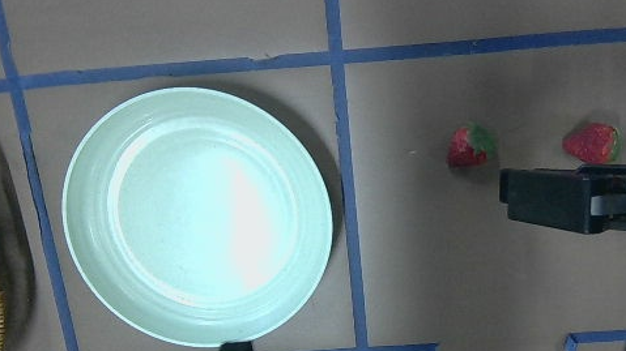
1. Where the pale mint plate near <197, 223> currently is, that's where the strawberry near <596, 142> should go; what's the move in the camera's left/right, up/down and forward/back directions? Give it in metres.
left: 0.291, down: 0.058, forward: 0.037
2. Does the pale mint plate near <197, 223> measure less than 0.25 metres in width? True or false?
true
